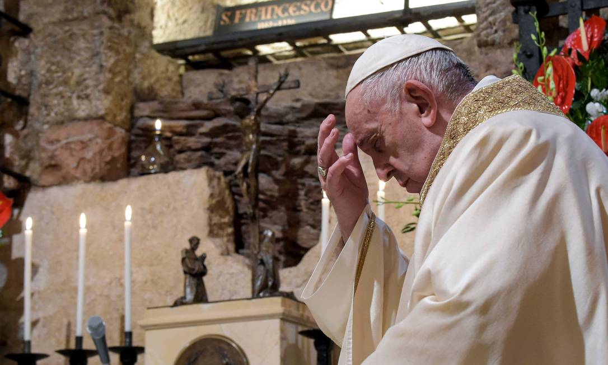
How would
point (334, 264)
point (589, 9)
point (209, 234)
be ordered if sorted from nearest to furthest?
point (334, 264) → point (589, 9) → point (209, 234)

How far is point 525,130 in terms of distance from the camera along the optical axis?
151cm

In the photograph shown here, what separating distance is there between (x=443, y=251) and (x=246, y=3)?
4.33 m

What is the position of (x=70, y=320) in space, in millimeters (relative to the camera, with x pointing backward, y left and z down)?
(-4770, 1199, 708)

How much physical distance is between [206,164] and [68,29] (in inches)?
43.0

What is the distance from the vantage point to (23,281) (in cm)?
491

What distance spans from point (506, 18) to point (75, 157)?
2517mm

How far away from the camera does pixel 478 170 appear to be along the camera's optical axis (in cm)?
151

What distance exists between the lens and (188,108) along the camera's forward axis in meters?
5.27

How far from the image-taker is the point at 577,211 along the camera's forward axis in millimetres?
1422

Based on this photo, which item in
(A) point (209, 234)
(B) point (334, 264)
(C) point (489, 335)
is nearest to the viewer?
(C) point (489, 335)

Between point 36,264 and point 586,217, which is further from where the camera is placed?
point 36,264

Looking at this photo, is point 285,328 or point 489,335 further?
point 285,328

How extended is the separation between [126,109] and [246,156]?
3.07ft

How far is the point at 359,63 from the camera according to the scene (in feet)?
6.22

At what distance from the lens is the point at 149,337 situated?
3525 mm

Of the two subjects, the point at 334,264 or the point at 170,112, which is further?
the point at 170,112

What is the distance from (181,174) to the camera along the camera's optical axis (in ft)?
15.8

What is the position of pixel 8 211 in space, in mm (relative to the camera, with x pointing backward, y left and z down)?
(-4832, 1537, 150)

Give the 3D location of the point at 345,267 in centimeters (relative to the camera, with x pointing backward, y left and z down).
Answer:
(-209, -9, 19)

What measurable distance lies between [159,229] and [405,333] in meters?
3.48

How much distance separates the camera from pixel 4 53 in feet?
17.2

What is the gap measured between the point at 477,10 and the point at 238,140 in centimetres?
183
